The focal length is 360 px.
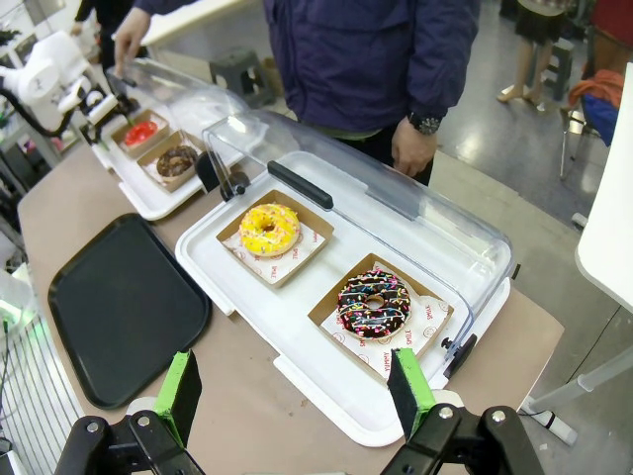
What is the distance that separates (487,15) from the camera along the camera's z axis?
9.173ft

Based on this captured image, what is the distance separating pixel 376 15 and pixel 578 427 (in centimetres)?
141.1

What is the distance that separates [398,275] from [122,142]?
800 millimetres

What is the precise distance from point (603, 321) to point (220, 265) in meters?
1.488

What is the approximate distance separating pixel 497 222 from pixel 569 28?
1.540 metres

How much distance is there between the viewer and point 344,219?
0.565 m

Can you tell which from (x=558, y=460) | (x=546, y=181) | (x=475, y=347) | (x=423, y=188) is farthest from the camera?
(x=546, y=181)

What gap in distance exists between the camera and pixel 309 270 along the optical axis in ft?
1.730

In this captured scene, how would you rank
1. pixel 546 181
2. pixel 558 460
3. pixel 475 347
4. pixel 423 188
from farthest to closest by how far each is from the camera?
pixel 546 181 > pixel 558 460 > pixel 423 188 > pixel 475 347

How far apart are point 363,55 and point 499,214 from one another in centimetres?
124.6

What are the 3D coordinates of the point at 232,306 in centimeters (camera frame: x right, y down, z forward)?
(-11.9, 8.7, 49.2)

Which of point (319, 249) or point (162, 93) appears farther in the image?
point (162, 93)

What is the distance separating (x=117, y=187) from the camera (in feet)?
2.453

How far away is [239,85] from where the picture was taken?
2.008 m

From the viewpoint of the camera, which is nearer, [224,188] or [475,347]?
[475,347]

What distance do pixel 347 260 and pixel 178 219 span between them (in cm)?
33.6

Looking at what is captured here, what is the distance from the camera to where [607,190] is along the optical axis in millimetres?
511

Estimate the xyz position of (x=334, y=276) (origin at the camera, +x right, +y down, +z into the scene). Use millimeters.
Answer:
(25, 46, 515)

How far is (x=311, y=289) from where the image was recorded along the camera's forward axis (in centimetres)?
51.0

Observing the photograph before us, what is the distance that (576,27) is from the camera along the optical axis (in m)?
1.553

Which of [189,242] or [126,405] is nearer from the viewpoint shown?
[126,405]

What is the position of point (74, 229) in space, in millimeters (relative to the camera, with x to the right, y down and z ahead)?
(-560, -36, 695)

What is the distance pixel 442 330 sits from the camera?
0.429 metres
